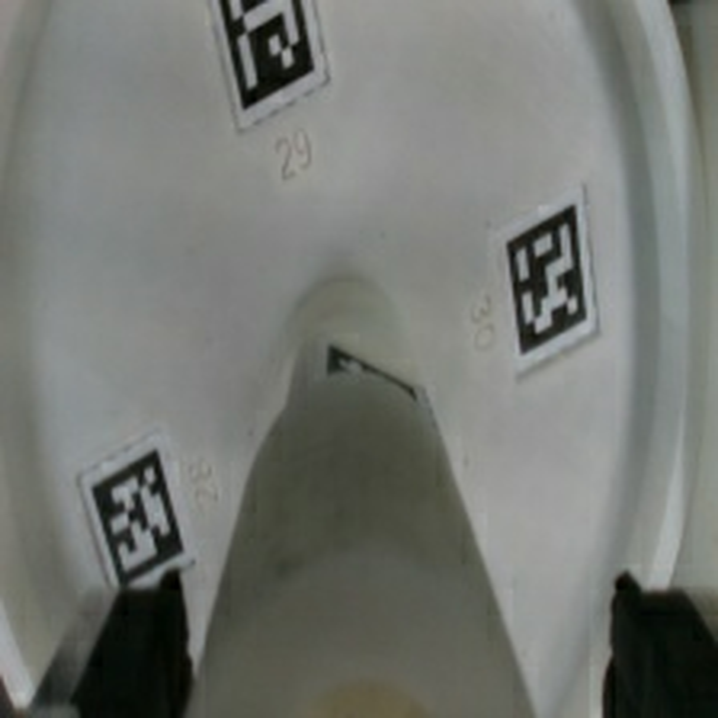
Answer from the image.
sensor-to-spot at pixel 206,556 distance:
15.2 cm
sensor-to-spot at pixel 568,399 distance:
15.3 cm
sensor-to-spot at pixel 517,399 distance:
15.2 cm
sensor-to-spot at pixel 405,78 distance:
13.5 cm
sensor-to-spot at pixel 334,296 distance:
14.1 cm
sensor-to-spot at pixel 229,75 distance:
13.1 cm
